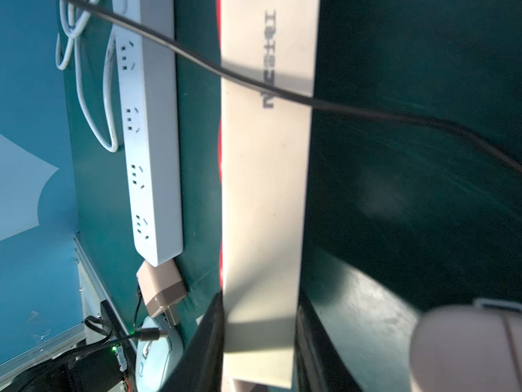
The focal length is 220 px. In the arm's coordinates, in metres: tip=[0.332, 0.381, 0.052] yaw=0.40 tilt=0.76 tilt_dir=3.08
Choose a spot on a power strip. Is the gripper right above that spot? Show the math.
Power strip: pixel (146, 61)
Going straight down, the gripper lands at: (255, 311)
Error right in the image ~ -0.100 m
Error up in the image ~ 0.117 m
Image right, in the arm's axes = (cos(yaw), sin(yaw)) = (cos(0.40), sin(0.40)) = (0.921, 0.389)
Image up, in the arm's axes = (-sin(yaw), cos(yaw)) = (-0.389, 0.921)
Move = error right * image right + error up * image up = -0.100 * (0.921, 0.389) + 0.117 * (-0.389, 0.921) = (-0.138, 0.069) m
Target = tip + move = (0.332, 0.381) + (-0.138, 0.069) = (0.194, 0.450) m
Distance to move = sqrt((-0.138)**2 + 0.069**2) = 0.154 m
Lined up (within 0.02 m)? 0.154 >= 0.02, so no
